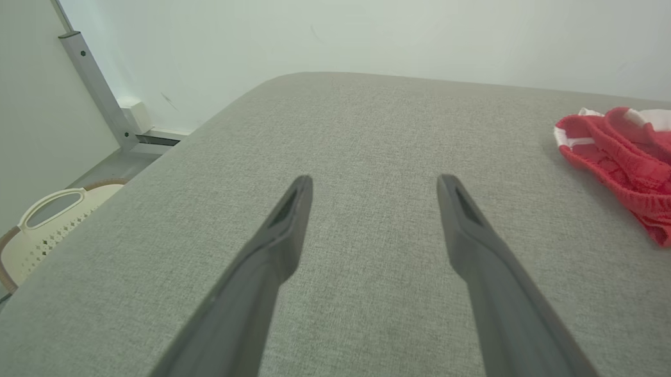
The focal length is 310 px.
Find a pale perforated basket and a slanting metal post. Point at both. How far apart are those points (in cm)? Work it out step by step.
Pale perforated basket: pixel (27, 245), depth ≈ 51.3 cm
Slanting metal post: pixel (72, 40), depth ≈ 69.5 cm
Offset across the image ≈ 45.1 cm
Depth offset = 69.5 - 51.3 = 18.2 cm
Distance = sqrt(offset across the image^2 + depth offset^2) = sqrt(45.1^2 + 18.2^2) = 48.6 cm
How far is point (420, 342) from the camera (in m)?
0.181
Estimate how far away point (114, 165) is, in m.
0.821
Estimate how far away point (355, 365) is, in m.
0.175
